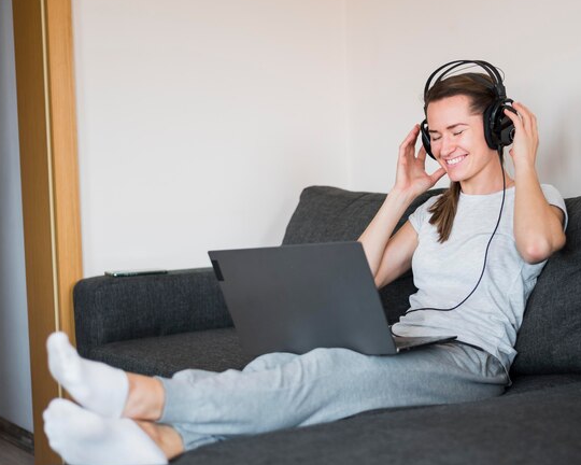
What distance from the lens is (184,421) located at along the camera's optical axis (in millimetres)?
1386

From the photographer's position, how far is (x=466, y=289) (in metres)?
1.97

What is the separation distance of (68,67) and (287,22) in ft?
3.03

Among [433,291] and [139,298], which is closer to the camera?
[433,291]

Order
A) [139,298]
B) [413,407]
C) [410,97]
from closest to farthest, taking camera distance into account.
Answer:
[413,407] < [139,298] < [410,97]

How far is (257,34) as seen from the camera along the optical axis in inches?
126

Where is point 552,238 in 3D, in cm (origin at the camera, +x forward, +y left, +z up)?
(186, -57, -1)

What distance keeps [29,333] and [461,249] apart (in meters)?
1.53

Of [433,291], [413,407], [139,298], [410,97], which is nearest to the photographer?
[413,407]

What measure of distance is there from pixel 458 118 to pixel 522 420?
2.85 ft

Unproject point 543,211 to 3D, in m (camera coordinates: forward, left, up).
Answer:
(1.87, -0.55, 0.05)

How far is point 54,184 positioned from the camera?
270 cm

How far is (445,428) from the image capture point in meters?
1.36

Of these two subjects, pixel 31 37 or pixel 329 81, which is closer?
pixel 31 37

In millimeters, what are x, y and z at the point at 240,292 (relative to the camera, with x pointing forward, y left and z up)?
(1790, 104, -124)

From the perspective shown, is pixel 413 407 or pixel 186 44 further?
pixel 186 44

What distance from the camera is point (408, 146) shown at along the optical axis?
2241 mm

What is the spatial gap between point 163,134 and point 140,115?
10 centimetres

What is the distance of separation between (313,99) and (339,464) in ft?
7.47

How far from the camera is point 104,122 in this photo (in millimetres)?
2824

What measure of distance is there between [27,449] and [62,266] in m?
0.78

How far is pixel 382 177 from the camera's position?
3202 mm

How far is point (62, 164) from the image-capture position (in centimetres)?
270
